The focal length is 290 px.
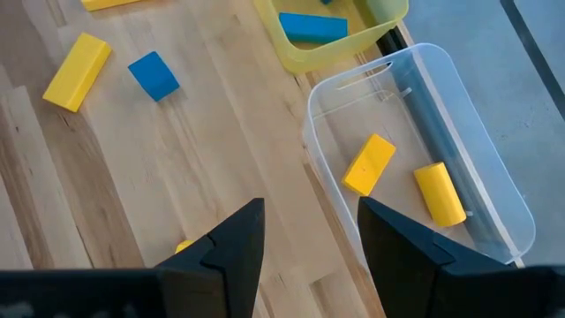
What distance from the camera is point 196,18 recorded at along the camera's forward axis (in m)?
0.32

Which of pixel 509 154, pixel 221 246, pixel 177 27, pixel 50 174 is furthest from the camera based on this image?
pixel 509 154

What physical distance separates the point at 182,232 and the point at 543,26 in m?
2.01

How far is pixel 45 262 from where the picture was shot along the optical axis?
0.851ft

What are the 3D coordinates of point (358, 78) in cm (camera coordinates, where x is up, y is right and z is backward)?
(9.3, 8.1, -32.9)

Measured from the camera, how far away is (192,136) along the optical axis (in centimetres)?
29.5

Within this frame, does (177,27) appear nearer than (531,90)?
Yes

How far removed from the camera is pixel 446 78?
0.28 meters

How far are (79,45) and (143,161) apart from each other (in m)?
0.13

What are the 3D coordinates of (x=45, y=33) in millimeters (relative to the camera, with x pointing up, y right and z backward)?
(130, -249, -291)

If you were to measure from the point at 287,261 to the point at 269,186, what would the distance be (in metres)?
0.08

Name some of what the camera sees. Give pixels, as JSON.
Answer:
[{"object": "clear bin", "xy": [424, 151]}]

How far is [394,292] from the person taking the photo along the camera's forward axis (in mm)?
78

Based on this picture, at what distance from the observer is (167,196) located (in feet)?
0.93

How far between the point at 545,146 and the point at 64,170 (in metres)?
1.82

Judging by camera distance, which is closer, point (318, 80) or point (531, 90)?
point (318, 80)

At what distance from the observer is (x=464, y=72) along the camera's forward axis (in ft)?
4.49

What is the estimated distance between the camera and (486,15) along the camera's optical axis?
1439 mm
